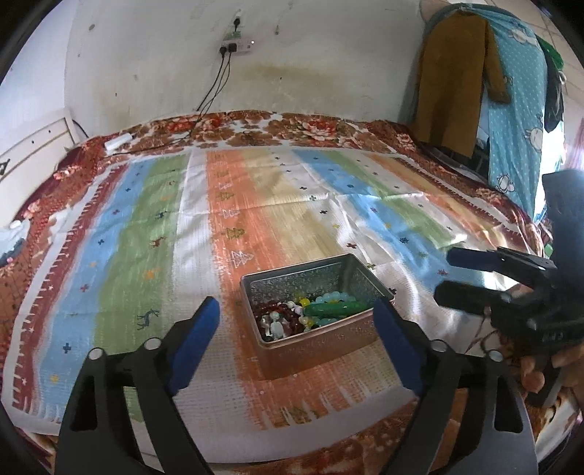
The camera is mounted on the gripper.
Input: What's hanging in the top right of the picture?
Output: clothes and fabric
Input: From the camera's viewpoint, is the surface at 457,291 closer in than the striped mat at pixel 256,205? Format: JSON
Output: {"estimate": true}
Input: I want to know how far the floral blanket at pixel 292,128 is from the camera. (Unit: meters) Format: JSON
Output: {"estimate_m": 0.987}
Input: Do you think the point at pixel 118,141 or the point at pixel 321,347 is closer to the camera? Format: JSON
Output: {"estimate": "point at pixel 321,347"}
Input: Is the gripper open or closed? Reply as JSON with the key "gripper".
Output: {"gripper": "open"}
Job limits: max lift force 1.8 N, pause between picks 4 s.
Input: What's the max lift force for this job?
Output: 1.8 N
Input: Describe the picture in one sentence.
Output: A brownish rectangular container of beads and other small items sits on a bed with a striped, patterned sheet, with black gripper parts in the foreground and clothes hanging at the right.
